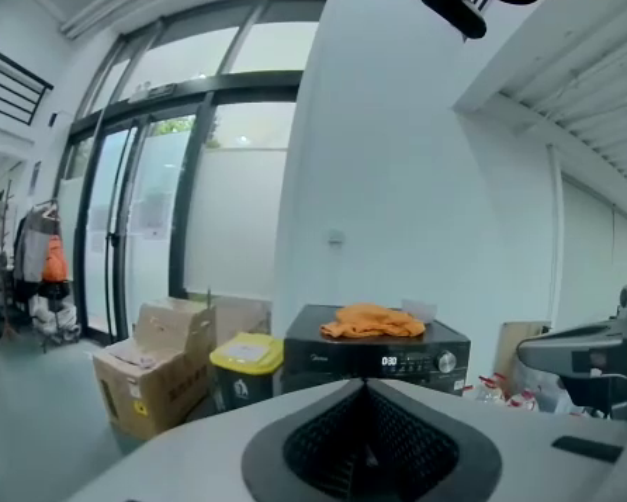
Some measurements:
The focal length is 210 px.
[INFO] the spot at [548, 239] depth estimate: 1.13 metres
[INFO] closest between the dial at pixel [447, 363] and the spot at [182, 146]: the dial at pixel [447, 363]
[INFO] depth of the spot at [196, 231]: 1.81 metres
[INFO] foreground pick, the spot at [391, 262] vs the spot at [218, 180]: the spot at [391, 262]
